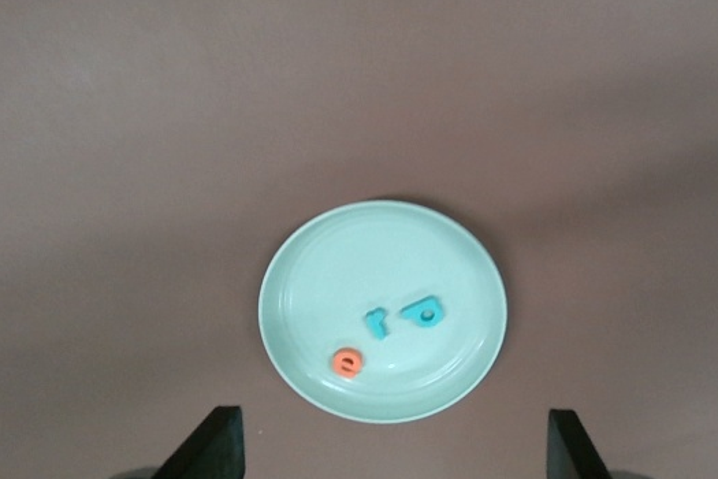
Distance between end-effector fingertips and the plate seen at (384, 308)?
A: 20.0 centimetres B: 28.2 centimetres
B
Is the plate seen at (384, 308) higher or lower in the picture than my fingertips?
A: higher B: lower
A
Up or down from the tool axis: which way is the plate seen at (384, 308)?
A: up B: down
B
